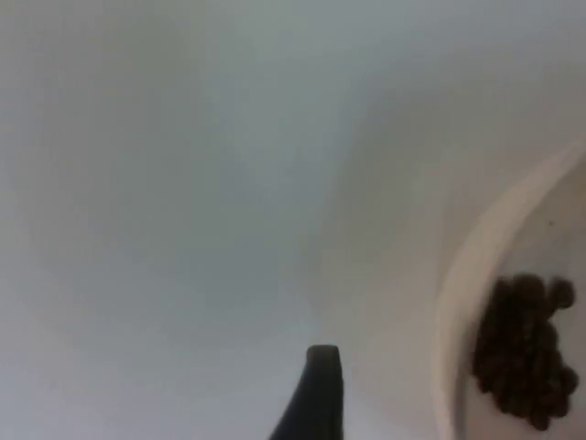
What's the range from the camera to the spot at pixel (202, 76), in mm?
Approx. 176 mm
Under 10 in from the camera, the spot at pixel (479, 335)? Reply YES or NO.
YES
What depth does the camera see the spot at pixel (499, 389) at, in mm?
Approx. 191 mm
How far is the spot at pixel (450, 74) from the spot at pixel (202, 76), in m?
Approx. 0.081 m
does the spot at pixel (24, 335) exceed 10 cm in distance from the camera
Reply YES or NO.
YES
